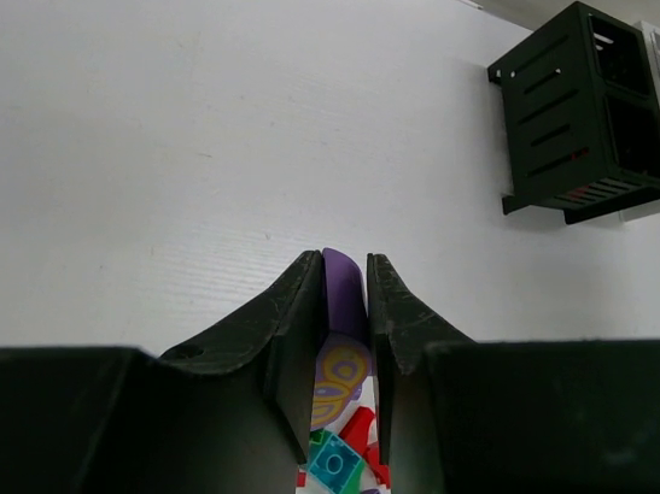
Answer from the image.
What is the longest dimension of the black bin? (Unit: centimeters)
The maximum extent of the black bin is roughly 22.0 cm.
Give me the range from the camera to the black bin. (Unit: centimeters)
The black bin sits 43.4 cm from the camera.
